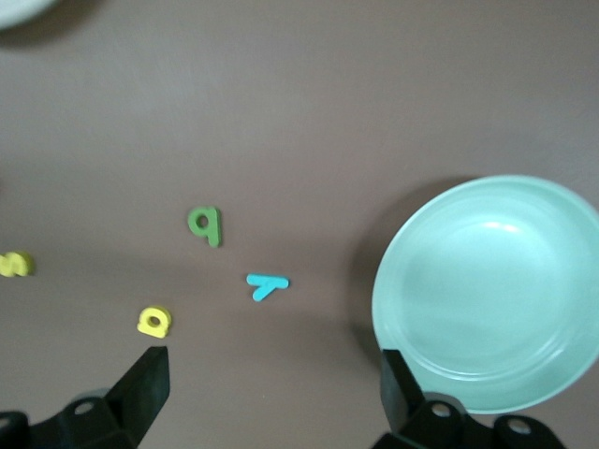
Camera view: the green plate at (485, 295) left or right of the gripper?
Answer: right
